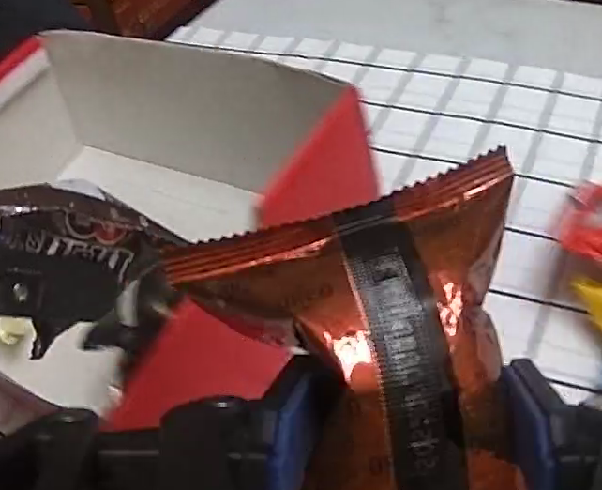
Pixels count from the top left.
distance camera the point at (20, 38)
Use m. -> 0.900 metres
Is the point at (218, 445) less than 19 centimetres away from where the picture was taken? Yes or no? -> yes
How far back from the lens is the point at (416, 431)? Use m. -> 0.119 metres
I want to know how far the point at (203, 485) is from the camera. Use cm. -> 7.7 centimetres
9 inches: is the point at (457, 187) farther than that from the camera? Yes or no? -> no
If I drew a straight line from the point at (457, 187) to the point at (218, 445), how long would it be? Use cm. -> 7.2 centimetres
